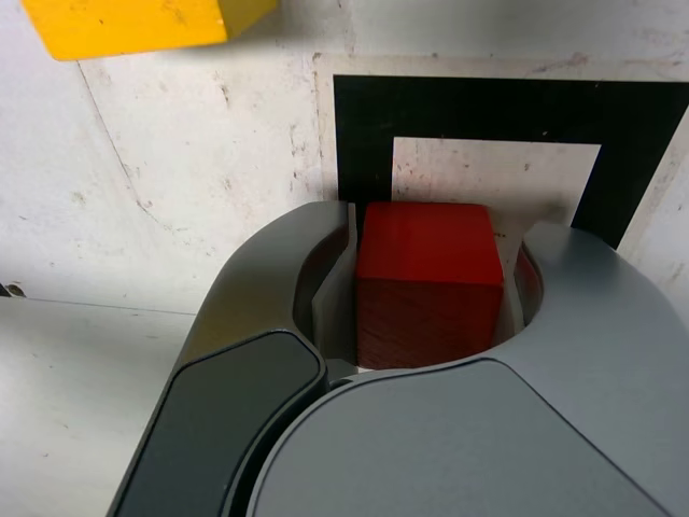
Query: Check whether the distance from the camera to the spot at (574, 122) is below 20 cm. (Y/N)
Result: Y.
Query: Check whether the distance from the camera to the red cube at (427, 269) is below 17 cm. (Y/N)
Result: Y.
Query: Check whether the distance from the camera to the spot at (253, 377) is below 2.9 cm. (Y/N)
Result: N.
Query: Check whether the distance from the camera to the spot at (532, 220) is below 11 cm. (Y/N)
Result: N.
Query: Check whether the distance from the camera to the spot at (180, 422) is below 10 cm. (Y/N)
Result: Y.
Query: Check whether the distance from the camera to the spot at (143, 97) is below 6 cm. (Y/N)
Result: N.
